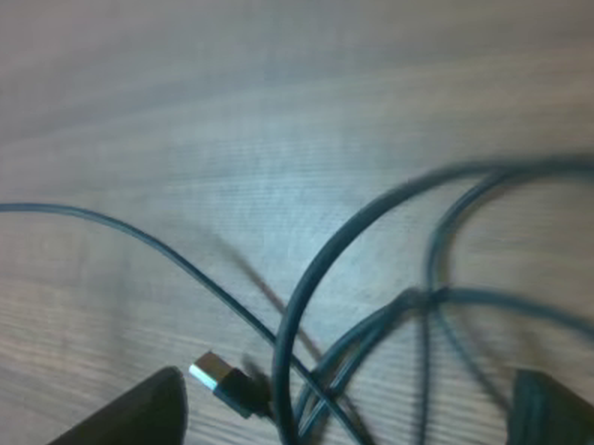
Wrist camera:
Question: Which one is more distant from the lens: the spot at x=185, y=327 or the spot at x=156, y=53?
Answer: The spot at x=156, y=53

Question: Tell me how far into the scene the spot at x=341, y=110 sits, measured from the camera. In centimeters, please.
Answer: Approx. 19.3cm

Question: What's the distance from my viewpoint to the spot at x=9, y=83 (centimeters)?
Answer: Approx. 37.1cm

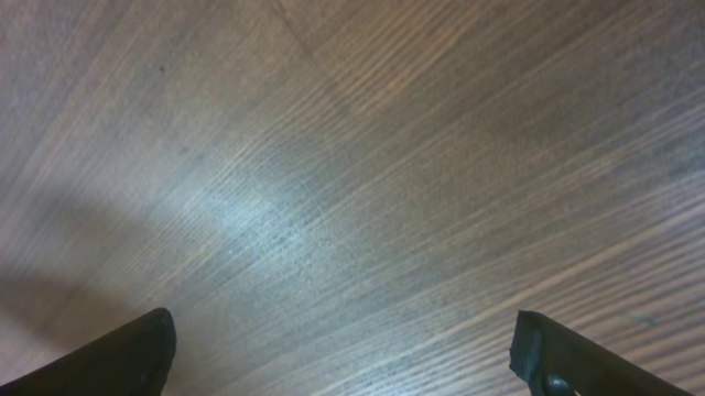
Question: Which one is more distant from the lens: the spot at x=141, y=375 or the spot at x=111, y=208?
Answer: The spot at x=111, y=208

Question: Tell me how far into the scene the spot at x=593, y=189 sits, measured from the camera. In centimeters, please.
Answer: Approx. 16.2cm

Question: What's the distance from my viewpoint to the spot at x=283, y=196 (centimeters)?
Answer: Approx. 21.4cm

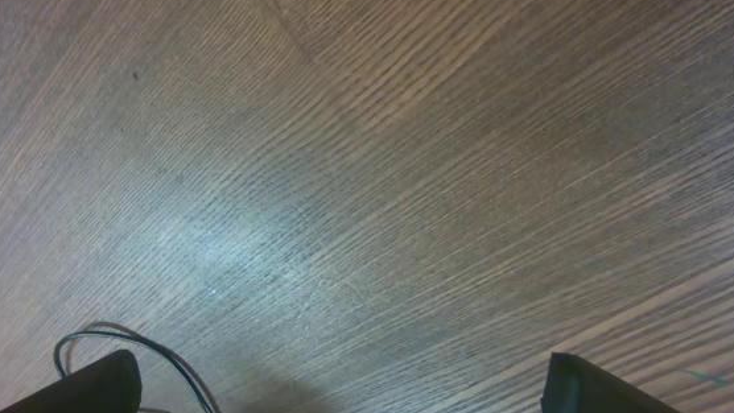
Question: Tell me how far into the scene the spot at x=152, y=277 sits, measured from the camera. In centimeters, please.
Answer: Approx. 24.6cm

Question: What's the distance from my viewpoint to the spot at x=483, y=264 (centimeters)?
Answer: Approx. 19.0cm

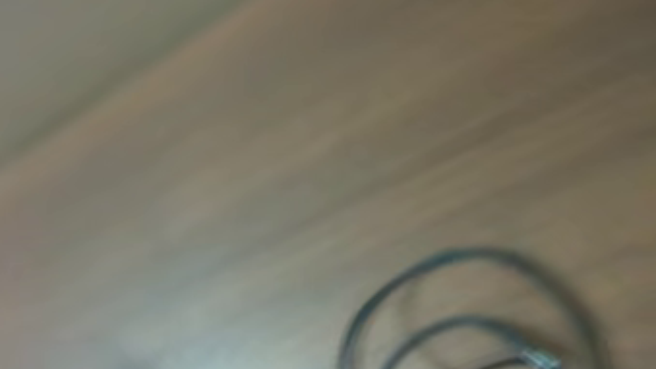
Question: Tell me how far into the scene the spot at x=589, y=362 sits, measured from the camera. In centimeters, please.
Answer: Approx. 31.3cm

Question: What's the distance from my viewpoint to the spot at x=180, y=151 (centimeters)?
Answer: Approx. 54.0cm

